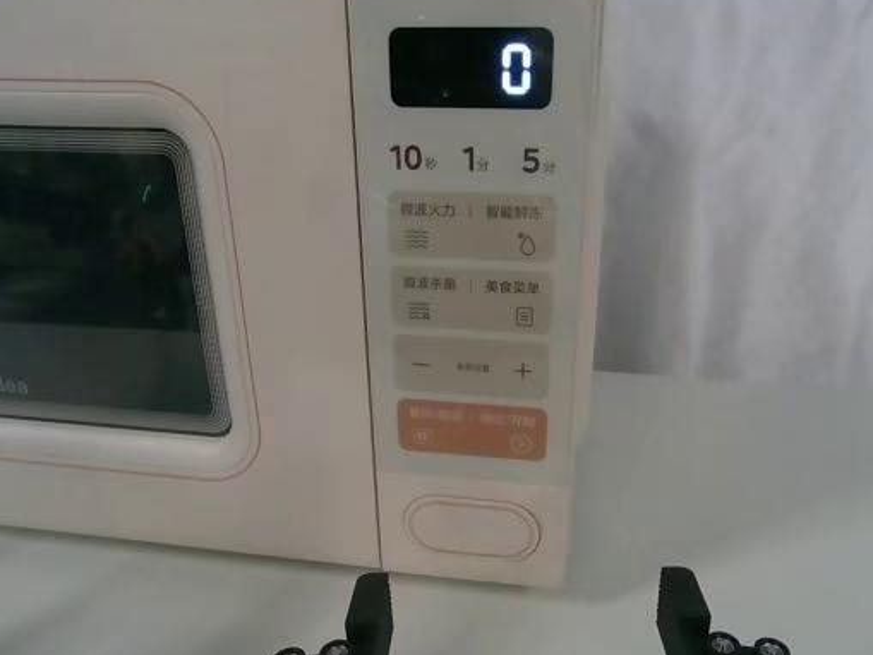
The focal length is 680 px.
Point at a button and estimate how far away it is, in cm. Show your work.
Location: (472, 527)
Edges: (403, 520), (539, 533)
Apparent size = √((539 - 403)² + (533 - 520)²) = 137 px
True size ≈ 5.8 cm
Distance from the camera = focal length · true size / apparent size = 680 · 5.8 / 137 = 28.8 cm
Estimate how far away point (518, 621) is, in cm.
28.9
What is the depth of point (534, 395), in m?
0.254
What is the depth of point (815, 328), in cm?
58.0
